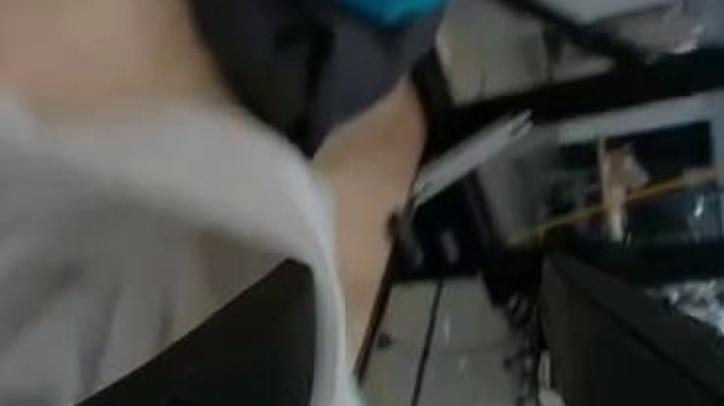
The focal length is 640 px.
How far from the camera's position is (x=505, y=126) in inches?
25.66

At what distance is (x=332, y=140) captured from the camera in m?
0.48

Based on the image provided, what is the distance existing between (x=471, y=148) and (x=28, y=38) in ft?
1.53

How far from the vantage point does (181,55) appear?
0.33 meters

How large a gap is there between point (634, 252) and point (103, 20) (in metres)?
0.67

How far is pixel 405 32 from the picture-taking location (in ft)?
1.41

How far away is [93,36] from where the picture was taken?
0.27m

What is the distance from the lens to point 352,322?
1.537 ft

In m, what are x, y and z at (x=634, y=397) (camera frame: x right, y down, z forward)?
(0.032, 0.023, 0.074)

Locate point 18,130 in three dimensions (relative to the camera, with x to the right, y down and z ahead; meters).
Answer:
(-0.117, -0.025, 0.218)

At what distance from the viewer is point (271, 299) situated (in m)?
0.09

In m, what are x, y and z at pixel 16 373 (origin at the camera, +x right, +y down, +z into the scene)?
(-0.118, 0.058, 0.222)

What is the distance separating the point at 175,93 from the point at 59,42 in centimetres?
7.0

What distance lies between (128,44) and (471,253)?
57.0 cm

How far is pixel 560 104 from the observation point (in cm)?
63.7

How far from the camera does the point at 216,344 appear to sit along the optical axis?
0.238 feet

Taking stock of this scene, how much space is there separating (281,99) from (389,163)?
235 mm
